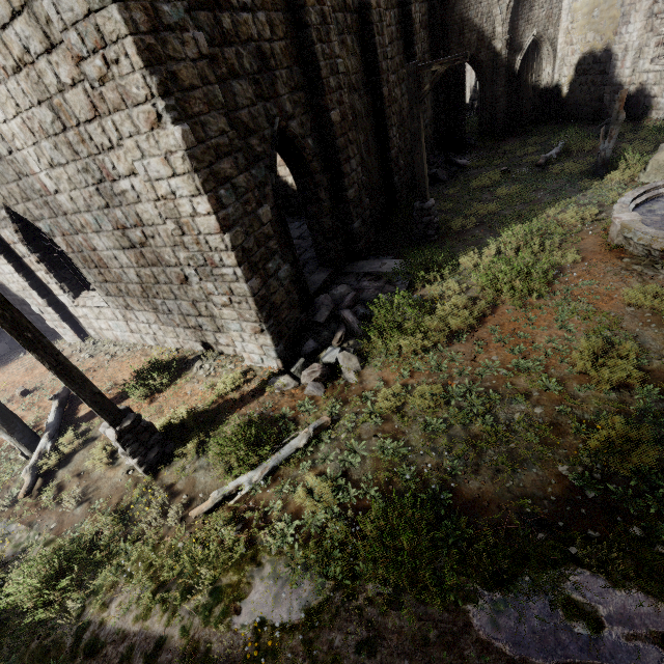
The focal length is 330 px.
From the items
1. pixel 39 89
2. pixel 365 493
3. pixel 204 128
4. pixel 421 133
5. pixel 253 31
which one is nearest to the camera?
pixel 365 493

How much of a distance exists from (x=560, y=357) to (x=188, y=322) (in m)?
8.40

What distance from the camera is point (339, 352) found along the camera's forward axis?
7.18m

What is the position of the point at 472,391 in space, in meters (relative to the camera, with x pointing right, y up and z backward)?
(2.43, -1.03, -5.74)

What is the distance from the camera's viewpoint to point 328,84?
8.29 metres

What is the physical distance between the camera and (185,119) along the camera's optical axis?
496cm

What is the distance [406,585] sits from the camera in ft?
12.4

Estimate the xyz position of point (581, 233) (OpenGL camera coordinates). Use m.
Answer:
(6.56, 2.58, -8.73)

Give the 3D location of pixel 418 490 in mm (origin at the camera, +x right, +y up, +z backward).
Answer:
(1249, -2280, -4785)

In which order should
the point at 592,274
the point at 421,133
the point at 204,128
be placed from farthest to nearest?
the point at 421,133 > the point at 592,274 > the point at 204,128

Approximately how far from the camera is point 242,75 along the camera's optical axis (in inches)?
251

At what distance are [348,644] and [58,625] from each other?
4330 mm

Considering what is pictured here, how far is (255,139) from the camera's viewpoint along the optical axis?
22.4 ft

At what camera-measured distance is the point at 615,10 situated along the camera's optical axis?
51.4ft

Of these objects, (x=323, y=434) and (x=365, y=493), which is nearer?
(x=365, y=493)

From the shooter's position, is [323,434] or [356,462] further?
[323,434]

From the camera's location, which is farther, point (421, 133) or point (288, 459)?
point (421, 133)

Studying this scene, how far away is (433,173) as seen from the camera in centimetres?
1625

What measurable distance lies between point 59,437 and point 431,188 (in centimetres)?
1674

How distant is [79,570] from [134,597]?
4.43ft

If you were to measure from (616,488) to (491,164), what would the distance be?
16170mm

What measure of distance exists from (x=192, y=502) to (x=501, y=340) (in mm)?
6404

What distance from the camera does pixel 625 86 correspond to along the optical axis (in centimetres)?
1593
